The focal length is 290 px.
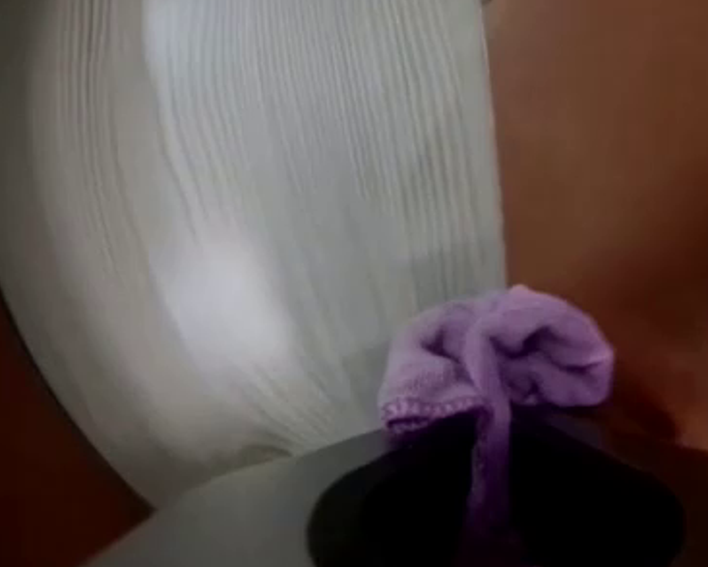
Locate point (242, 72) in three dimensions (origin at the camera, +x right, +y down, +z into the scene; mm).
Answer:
(-38, -62, 82)

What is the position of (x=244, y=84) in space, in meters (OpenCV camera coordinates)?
(-0.037, -0.059, 0.083)

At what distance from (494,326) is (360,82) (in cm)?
9.7

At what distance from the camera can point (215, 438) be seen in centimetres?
11.8

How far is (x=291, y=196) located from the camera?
9.5 centimetres

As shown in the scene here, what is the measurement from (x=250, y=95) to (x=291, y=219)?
0.132ft

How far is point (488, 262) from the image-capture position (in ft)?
0.356

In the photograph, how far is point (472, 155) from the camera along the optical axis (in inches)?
3.73

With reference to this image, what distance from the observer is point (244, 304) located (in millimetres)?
104

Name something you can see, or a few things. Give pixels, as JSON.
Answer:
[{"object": "purple cloth", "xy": [500, 362]}]

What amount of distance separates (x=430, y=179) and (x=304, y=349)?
76mm

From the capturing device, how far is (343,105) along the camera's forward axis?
8.7cm

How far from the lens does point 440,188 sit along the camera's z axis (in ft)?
0.322

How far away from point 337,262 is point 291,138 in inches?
1.67

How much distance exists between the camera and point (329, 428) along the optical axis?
123mm
